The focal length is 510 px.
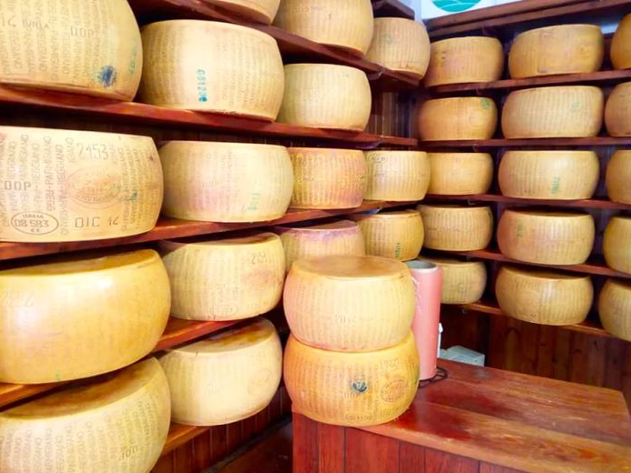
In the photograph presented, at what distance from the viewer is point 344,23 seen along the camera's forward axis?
1.80 meters

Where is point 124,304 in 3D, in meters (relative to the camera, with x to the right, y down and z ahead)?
(-0.43, 0.15, 1.13)

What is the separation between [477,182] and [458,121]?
0.32 metres

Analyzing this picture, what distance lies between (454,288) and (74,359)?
6.47 feet

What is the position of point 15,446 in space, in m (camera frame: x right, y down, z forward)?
(-0.62, 0.43, 1.04)

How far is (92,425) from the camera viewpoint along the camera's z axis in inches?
43.3

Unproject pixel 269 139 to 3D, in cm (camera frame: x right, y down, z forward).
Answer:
(-19, -40, 207)

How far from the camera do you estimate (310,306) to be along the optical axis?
4.74 feet

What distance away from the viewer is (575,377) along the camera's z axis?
8.77 ft

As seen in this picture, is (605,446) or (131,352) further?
(605,446)

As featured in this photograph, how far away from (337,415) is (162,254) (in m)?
0.70

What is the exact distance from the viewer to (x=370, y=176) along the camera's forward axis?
7.31 ft

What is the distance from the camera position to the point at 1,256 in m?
1.00

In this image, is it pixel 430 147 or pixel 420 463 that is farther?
pixel 430 147

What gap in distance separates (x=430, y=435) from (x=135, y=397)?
0.83 m

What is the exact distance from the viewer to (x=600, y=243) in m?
2.62

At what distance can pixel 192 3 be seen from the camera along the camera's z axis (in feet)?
4.46

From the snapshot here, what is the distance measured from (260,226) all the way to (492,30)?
5.66 feet

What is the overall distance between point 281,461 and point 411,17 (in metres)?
2.13

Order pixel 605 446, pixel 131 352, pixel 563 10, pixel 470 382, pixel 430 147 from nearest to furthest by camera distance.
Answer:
pixel 131 352
pixel 605 446
pixel 470 382
pixel 563 10
pixel 430 147

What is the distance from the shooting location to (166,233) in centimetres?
132

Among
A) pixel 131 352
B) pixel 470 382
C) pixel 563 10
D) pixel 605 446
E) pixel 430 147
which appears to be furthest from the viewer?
pixel 430 147
